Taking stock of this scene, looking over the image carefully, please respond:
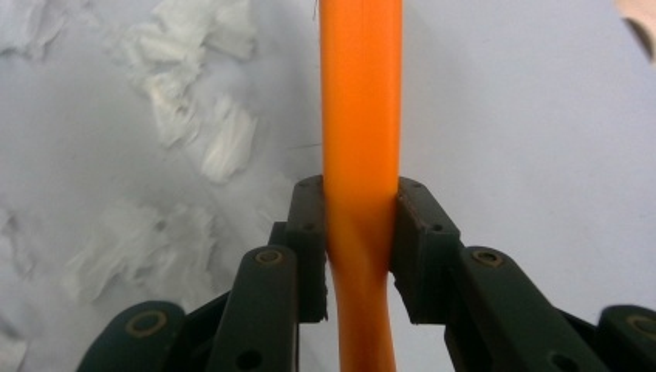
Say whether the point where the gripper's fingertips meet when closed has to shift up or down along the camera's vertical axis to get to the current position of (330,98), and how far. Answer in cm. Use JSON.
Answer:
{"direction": "up", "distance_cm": 2.9}

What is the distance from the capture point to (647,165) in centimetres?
22.7

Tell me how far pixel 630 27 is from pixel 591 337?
1.002 feet

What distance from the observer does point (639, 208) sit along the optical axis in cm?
22.3

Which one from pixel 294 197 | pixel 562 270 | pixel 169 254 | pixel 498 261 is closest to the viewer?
pixel 498 261

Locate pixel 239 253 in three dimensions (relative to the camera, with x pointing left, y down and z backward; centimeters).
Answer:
(4.9, 3.8, -18.7)

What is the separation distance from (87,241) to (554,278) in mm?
275

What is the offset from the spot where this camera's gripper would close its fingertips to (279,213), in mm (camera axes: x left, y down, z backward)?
(36, 9, -79)

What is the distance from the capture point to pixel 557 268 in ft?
0.70

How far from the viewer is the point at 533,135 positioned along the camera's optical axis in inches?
8.55

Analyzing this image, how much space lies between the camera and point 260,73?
19.7 centimetres

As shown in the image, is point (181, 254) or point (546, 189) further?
point (546, 189)

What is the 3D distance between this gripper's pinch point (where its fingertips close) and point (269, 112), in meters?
0.11

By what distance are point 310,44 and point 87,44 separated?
12.4 centimetres

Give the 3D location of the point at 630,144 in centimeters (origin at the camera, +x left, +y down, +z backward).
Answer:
(-20.5, -2.7, -22.6)

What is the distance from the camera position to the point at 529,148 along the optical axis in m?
0.22

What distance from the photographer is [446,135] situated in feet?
0.69

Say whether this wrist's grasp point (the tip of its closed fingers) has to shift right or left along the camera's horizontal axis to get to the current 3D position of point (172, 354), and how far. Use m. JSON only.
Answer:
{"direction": "left", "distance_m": 0.033}

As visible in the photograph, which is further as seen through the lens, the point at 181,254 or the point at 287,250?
the point at 181,254

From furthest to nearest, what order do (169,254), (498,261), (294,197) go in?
(169,254) → (294,197) → (498,261)

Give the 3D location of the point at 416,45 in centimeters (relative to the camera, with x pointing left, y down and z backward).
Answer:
(-5.6, -8.8, -21.1)

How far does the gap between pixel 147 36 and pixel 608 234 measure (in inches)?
12.26

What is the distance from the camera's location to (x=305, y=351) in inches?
7.41

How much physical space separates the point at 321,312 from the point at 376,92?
0.183 ft

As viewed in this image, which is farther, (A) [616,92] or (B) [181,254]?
(A) [616,92]

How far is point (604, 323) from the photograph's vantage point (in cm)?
5.8

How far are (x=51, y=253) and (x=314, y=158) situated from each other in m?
0.15
